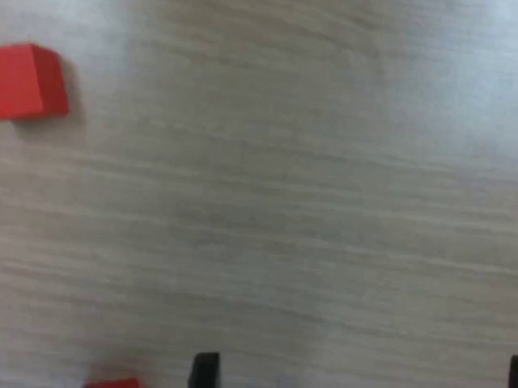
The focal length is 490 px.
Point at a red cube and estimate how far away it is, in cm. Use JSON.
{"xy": [33, 93], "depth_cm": 18.1}
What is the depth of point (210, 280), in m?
0.222
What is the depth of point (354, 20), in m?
0.206
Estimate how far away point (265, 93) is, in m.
0.210
